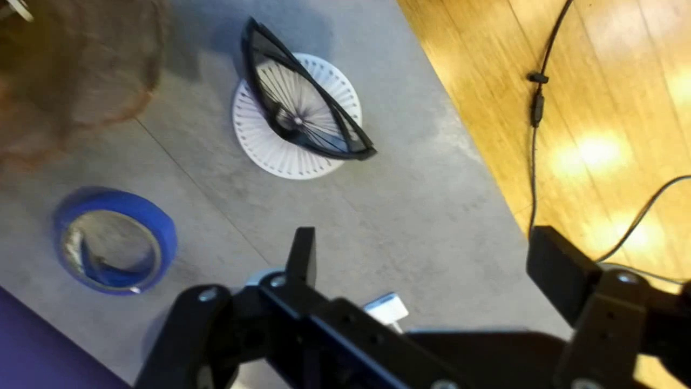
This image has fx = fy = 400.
camera-to-point at [169, 243] distance (cm):
36.5
the point at [49, 238]/the point at [310, 311] farther from lens:
point at [49, 238]
the point at [85, 140] distance to camera (cm):
33.4
